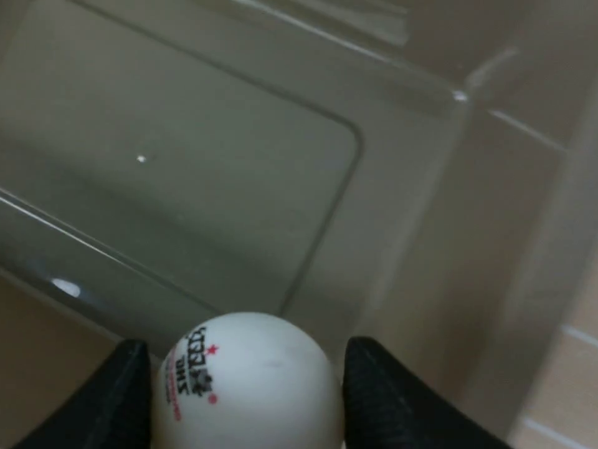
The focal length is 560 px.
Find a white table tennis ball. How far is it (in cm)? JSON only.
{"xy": [246, 385], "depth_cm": 10.0}
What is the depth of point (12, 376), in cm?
18.6
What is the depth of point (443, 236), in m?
0.22
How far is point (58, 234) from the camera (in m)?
0.26
